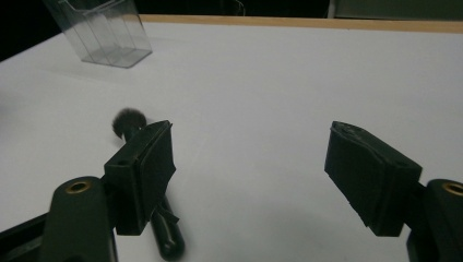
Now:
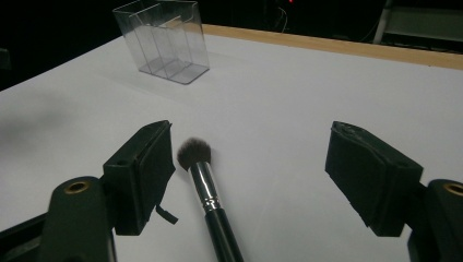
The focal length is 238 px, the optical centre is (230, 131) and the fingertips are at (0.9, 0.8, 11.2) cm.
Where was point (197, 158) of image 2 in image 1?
[130, 125]
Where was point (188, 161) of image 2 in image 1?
[121, 128]
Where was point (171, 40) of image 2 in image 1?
[112, 32]
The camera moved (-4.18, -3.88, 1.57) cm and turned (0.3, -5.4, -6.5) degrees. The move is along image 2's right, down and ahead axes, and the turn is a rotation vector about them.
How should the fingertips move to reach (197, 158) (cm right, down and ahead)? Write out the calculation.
Match in image 1: (130, 125)
Lens distortion: small
Corrected for the turn = (130, 125) rotated by (-0.3, 5.4, 6.5) degrees = (157, 117)
Disparity in y = 117 − 158 = -41 px
Pixels from centre = 117 − 131 = -14 px
Depth = (focal length × move down − pixels from centre × move ahead) ÷ disparity = (238 × (-3.88) − (-14) × 1.57) ÷ (-41) = (-923.44 − (-21.98)) ÷ (-41) = -901.46 ÷ (-41) = 22.0 cm
Right of the camera = (x − centre x) × depth ÷ focal length = (197 − 230) × 22.0 ÷ 238 = -3.1 cm
Down from the camera = (y − centre y) × depth ÷ focal length = (158 − 131) × 22.0 ÷ 238 = 2.5 cm
From the fingertips = (right, down, depth) − fingertips = (-3.1, 2.5, 22.0) − (0.9, 0.8, 11.2) = (-4.0, 1.7, 10.8) cm
Would the fingertips close on that exact spot? no
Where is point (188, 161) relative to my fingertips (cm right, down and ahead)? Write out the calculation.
Match in image 1: (121, 128)
Lens distortion: small
Corrected for the turn = (121, 128) rotated by (-0.3, 5.4, 6.5) degrees = (148, 119)
Disparity in y = 119 − 161 = -42 px
Pixels from centre = 119 − 131 = -12 px
Depth = (focal length × move down − pixels from centre × move ahead) ÷ disparity = (238 × (-3.88) − (-12) × 1.57) ÷ (-42) = (-923.44 − (-18.84)) ÷ (-42) = -904.6 ÷ (-42) = 21.5 cm
Right of the camera = (x − centre x) × depth ÷ focal length = (188 − 230) × 21.5 ÷ 238 = -3.8 cm
Down from the camera = (y − centre y) × depth ÷ focal length = (161 − 131) × 21.5 ÷ 238 = 2.7 cm
From the fingertips = (right, down, depth) − fingertips = (-3.8, 2.7, 21.5) − (0.9, 0.8, 11.2) = (-4.7, 1.9, 10.3) cm
Would the fingertips close on that exact spot? no
